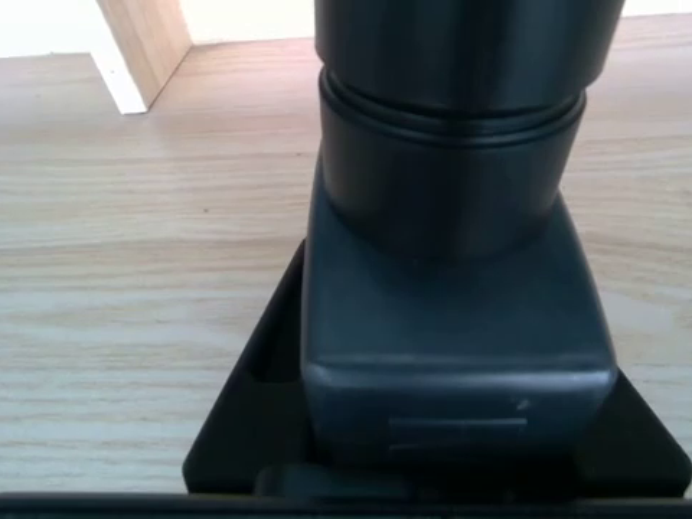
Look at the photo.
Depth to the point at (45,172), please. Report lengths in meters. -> ~0.268 m
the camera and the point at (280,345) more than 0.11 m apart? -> No
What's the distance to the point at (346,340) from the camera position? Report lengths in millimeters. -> ~60 mm
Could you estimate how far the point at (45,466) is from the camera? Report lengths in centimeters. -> ~15.6 cm
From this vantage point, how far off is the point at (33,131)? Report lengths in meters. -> ~0.300 m
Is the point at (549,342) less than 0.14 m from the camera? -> Yes
